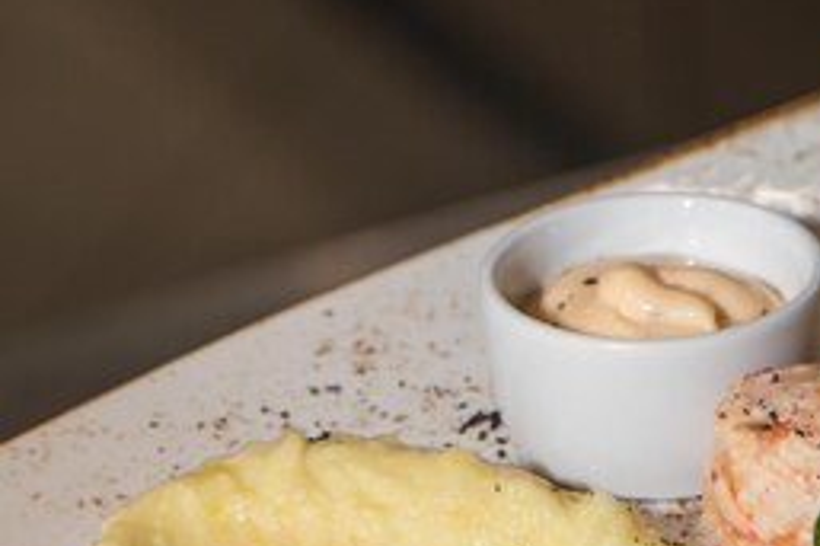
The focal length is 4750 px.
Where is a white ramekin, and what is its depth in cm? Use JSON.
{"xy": [639, 378], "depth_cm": 92.1}
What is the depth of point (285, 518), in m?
0.88
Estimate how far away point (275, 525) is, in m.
0.88
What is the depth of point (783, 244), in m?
0.97
